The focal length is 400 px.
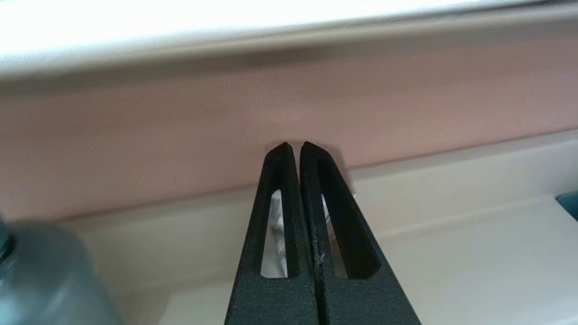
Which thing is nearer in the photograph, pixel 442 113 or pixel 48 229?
pixel 48 229

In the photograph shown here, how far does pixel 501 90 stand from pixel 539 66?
3.4 centimetres

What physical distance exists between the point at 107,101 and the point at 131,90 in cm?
1.6

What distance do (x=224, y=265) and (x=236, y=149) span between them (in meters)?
0.110

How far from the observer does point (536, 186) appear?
40.8 cm

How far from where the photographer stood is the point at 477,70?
31.1 cm

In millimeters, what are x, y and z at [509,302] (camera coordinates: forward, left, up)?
(345, -184, -118)

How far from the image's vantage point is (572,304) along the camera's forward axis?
348 millimetres

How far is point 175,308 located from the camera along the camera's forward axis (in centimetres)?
32.6

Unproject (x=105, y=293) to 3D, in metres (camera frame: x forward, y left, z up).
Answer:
(0.225, 0.108, -0.077)

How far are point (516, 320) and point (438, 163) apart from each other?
0.143m

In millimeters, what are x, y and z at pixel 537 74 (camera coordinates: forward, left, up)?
(336, -198, 70)

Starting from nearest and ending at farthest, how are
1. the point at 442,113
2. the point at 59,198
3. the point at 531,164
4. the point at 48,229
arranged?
the point at 48,229 < the point at 59,198 < the point at 442,113 < the point at 531,164

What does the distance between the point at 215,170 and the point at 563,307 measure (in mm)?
311

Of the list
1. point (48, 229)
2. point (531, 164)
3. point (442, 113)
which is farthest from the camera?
point (531, 164)

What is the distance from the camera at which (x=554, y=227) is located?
1.299 ft

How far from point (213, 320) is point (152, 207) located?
110mm

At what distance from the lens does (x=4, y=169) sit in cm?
23.1

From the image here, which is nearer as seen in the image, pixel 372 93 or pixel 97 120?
pixel 97 120

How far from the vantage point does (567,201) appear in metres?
0.424

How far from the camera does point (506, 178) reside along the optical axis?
385 mm

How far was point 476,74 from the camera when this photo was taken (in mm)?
313

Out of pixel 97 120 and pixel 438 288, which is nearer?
pixel 97 120
